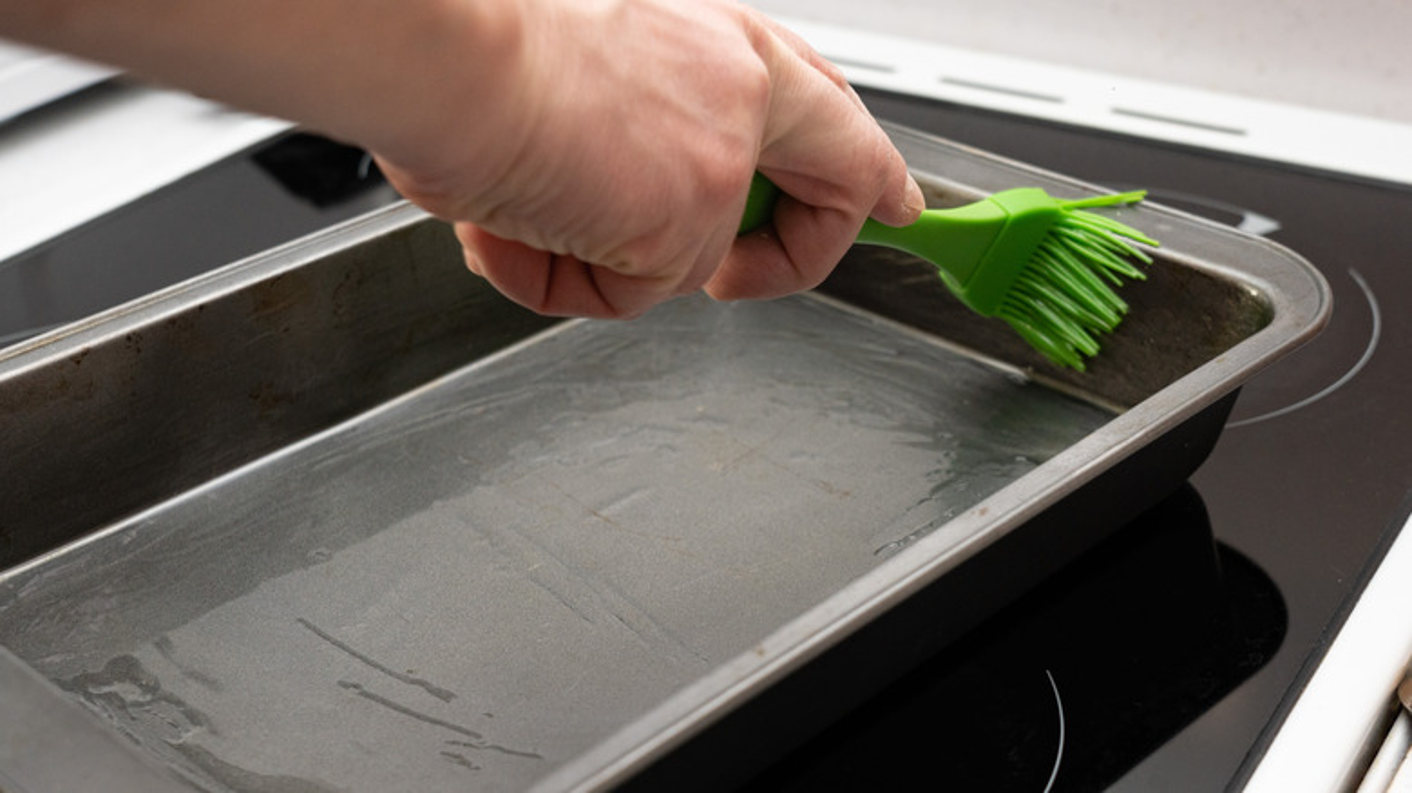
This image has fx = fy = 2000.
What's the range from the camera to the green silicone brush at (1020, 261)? That's 18.9 inches.
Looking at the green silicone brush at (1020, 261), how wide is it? About 1.3 inches across.
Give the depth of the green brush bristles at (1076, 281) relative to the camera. 18.7 inches.
